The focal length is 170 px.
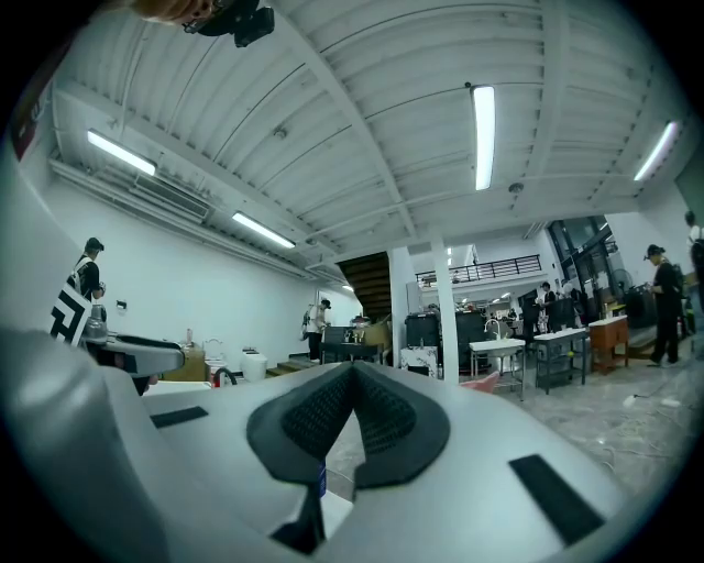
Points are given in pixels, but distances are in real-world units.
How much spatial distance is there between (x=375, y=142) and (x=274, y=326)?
421.7 cm

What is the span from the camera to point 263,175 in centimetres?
183.7

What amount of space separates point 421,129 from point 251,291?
4.205 m

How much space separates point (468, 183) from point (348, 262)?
3.130 m

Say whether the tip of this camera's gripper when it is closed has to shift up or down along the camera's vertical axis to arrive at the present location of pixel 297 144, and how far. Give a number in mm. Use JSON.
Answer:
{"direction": "up", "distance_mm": 1528}

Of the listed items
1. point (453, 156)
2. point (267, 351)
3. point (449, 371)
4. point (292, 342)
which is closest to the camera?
point (453, 156)

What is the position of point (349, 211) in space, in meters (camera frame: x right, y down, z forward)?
(-0.083, -1.114, 2.654)

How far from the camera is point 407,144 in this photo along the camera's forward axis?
1477mm

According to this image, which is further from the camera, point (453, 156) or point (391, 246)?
point (391, 246)

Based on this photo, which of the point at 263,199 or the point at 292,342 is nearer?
the point at 263,199

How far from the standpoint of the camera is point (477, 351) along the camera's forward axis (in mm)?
1887

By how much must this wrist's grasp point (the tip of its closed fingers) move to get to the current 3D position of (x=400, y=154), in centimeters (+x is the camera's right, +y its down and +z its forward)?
(54.1, -147.5, 150.3)

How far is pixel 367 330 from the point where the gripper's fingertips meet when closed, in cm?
298.8

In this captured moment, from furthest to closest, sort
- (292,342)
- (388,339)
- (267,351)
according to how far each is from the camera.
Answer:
(292,342) > (267,351) > (388,339)

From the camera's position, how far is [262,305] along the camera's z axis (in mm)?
3686

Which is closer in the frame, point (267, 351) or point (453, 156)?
point (453, 156)

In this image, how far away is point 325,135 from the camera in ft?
4.641

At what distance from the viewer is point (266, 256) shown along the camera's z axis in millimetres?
3408

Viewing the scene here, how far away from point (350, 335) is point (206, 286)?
3027 millimetres

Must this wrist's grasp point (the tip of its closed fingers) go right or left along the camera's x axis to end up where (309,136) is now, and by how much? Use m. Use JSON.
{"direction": "left", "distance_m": 0.463}

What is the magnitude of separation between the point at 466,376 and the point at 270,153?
4044 mm

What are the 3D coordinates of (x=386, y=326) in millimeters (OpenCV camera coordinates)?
(611, 897, 3038)

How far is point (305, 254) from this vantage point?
4023mm

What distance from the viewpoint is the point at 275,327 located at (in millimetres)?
3894

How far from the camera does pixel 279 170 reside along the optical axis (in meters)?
1.815

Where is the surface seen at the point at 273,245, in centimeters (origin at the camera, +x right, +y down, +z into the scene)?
(-191.5, -77.7, 367.5)

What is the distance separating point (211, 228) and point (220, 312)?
5.803 ft
